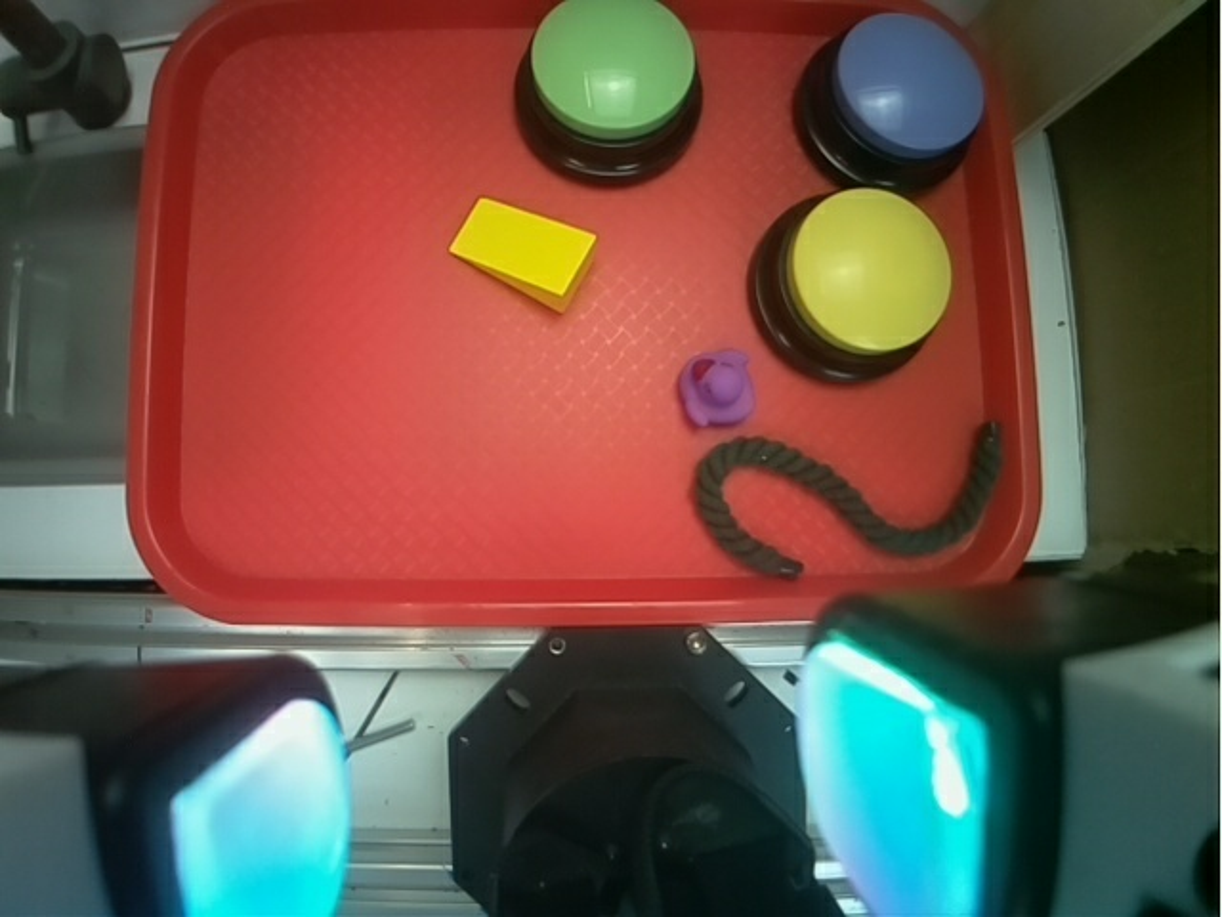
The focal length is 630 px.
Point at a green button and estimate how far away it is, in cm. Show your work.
Pixel: (613, 62)
Endpoints: (533, 69), (694, 69)
Apparent span = 694 - 533 = 161 px
Actual span ≈ 6.8 cm
Distance from the camera = focal length × actual span / apparent span = 630 × 6.8 / 161 = 26.6 cm
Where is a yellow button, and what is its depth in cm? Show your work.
Pixel: (867, 258)
Endpoints: (869, 190), (869, 354)
Apparent span = 354 - 190 = 164 px
Actual span ≈ 6.6 cm
Distance from the camera = focal length × actual span / apparent span = 630 × 6.6 / 164 = 25.4 cm
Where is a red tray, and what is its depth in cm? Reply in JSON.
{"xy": [379, 440], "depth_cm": 28.4}
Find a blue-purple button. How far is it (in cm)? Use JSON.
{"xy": [909, 86], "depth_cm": 25.4}
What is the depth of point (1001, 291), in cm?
27.4
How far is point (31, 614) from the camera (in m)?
0.289
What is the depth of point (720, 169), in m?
0.290
